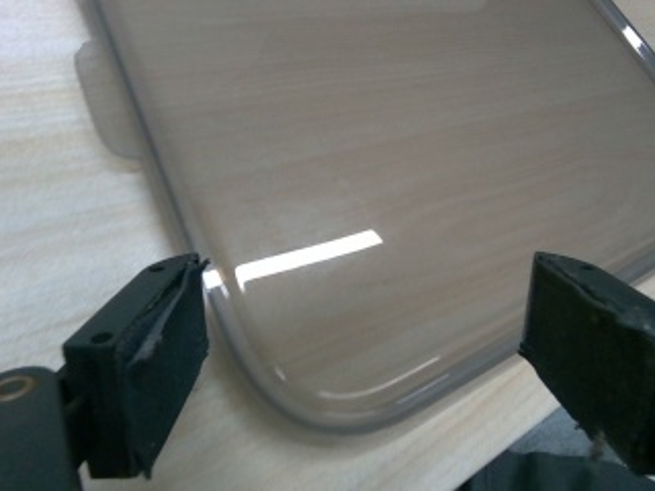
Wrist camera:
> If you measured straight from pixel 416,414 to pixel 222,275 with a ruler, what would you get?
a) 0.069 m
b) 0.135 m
a)
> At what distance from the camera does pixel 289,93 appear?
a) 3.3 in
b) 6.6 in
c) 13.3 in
b)
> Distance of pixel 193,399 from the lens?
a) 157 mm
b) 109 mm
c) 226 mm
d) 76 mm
b)
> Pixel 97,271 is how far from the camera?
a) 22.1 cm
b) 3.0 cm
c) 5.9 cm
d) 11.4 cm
d)
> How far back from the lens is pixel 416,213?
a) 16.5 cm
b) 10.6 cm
a)
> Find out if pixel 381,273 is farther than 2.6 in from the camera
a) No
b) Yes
b)
